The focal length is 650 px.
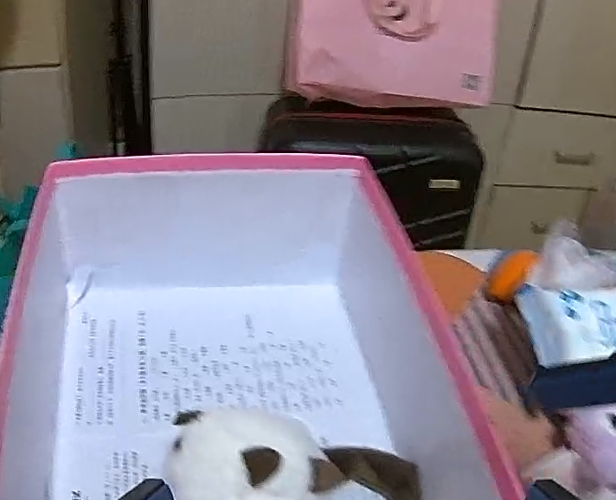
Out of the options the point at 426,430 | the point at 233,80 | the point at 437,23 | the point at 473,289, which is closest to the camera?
the point at 426,430

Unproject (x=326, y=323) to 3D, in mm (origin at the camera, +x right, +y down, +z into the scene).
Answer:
(13, 50, 447)

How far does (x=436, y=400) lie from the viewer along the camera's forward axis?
0.30m

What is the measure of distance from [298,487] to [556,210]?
1.28 metres

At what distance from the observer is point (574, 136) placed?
128.0 cm

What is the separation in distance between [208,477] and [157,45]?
920 mm

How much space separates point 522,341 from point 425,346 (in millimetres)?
170

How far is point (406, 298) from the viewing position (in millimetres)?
341

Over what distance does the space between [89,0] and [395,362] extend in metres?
1.08

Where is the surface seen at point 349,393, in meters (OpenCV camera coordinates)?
(0.026, 0.089, 0.397)

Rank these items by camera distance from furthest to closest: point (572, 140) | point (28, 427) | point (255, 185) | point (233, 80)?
point (572, 140), point (233, 80), point (255, 185), point (28, 427)

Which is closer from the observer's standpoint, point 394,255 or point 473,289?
point 394,255

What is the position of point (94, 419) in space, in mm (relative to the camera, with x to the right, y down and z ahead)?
(-127, 97, 359)

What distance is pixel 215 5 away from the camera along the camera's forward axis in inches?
39.99

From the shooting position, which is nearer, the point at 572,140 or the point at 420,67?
the point at 420,67

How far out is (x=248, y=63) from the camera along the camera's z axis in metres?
1.09

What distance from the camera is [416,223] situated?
1.05 m

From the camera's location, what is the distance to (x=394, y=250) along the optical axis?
0.36m

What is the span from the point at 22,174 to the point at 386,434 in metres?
1.12

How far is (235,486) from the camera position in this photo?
263mm

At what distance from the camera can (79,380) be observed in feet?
1.25

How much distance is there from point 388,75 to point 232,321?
65.2 centimetres
